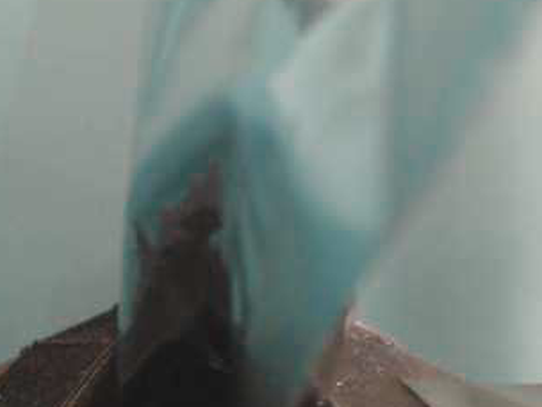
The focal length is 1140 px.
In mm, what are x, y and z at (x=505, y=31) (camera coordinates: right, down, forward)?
(51, -38, 253)

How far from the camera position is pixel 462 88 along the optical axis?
0.241 metres

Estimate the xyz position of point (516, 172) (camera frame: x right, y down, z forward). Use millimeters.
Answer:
(49, -6, 231)

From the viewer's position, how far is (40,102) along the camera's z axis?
0.738 feet

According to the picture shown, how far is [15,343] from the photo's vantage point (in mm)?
192

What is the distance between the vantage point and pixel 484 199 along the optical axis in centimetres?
22.6

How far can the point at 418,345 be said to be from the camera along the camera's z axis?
20.4 cm

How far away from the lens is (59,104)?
0.740ft

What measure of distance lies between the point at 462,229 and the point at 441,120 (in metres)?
0.026

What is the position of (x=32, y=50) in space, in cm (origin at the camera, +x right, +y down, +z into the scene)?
(-4.9, -3.1, 23.3)

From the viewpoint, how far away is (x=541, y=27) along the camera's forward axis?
25.6 centimetres

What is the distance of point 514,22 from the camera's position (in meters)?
0.256

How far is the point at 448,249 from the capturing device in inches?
8.56
